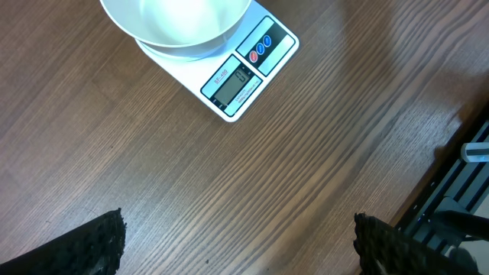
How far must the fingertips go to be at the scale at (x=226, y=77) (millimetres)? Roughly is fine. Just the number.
258
